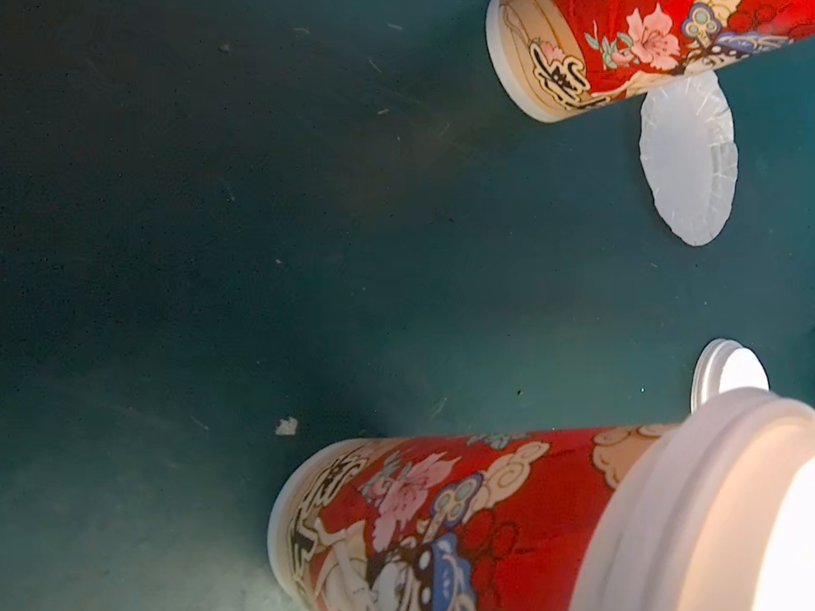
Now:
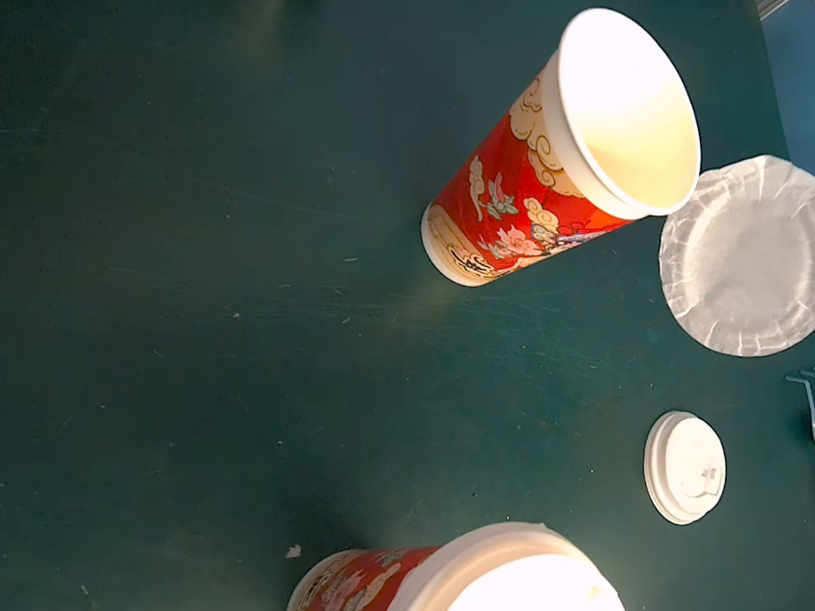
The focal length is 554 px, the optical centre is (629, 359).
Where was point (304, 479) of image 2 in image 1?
[309, 325]
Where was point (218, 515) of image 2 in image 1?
[177, 353]
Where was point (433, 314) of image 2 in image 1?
[490, 141]
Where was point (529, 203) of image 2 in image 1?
out of view
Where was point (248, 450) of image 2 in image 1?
[230, 264]
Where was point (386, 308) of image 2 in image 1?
[436, 114]
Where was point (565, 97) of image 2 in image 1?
out of view
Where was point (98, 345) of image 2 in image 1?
out of view
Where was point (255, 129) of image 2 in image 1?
out of view
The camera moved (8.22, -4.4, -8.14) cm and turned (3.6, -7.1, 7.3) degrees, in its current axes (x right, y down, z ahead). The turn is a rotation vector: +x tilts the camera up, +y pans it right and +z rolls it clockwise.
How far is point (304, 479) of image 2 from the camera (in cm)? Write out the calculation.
In image 1: (309, 325)
Lens distortion: small, but non-square pixels can throw off triangulation
Estimated depth ~ 29.0 cm
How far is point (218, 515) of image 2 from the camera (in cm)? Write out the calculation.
In image 1: (177, 353)
Lens distortion: small, but non-square pixels can throw off triangulation
Estimated depth ~ 26.4 cm
